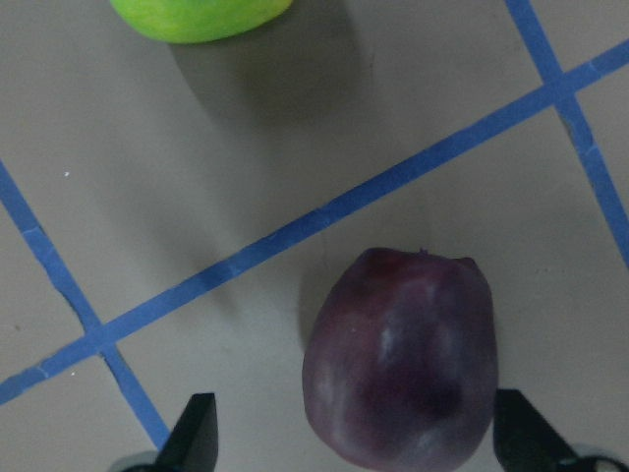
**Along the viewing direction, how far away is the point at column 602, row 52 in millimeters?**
About 203 millimeters from the camera.

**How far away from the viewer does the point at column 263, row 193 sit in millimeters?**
It's 207 millimeters away.

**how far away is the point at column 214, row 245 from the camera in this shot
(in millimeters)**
Looks like 209 millimeters.

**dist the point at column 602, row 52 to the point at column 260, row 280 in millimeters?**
Straight line: 186 millimeters.

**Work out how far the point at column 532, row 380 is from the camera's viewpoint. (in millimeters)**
223 millimeters from the camera.

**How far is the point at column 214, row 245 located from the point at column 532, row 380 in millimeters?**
approx 167 millimeters

